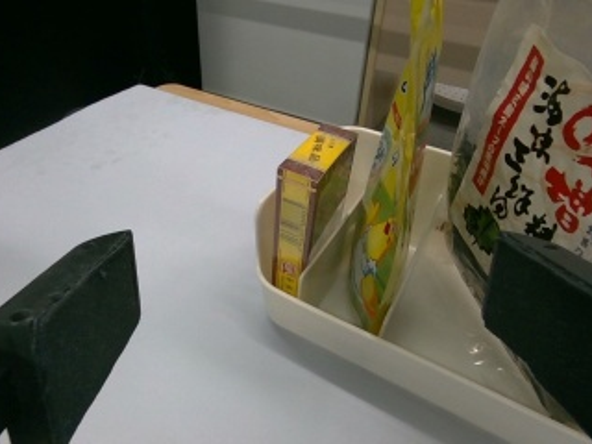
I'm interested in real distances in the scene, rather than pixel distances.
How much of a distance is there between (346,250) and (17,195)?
1.050 feet

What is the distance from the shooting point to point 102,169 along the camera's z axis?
0.41m

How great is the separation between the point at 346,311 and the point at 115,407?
0.16m

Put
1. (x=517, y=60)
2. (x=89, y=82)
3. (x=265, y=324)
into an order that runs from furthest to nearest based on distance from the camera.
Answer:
(x=89, y=82) > (x=265, y=324) > (x=517, y=60)

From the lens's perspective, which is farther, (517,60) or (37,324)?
(517,60)

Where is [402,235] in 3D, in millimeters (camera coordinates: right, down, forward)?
(59, 8, 226)

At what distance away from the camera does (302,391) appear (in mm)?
249

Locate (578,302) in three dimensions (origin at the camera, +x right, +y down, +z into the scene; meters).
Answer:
(0.049, 0.014, 0.072)

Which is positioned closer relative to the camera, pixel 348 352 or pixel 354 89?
pixel 348 352

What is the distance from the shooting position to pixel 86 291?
0.228 ft

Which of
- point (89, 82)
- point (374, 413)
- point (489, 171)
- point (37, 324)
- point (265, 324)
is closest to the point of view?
point (37, 324)

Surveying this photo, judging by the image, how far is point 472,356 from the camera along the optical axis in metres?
0.27

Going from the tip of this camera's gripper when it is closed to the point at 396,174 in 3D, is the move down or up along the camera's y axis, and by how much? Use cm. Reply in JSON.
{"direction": "up", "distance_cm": 3.1}

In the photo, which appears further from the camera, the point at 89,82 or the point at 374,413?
the point at 89,82

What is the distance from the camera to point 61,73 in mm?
1336

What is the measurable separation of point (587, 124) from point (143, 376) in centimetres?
26.2

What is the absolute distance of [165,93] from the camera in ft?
1.82

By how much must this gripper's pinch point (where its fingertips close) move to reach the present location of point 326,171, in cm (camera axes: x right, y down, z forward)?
(1.3, -3.3, 9.9)

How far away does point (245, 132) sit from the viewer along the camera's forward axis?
1.579 feet

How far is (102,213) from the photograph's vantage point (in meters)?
0.36

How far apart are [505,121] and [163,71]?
4.776ft

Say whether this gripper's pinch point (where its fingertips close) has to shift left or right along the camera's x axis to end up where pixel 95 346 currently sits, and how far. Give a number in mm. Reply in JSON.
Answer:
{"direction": "left", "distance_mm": 40}

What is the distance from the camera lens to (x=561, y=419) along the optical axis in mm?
209

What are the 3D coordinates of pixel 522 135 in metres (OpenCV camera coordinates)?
(0.100, -0.038, 0.182)

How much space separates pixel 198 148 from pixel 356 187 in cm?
20.6

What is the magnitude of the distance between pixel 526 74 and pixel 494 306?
128 mm

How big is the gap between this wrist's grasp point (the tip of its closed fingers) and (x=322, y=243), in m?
0.14
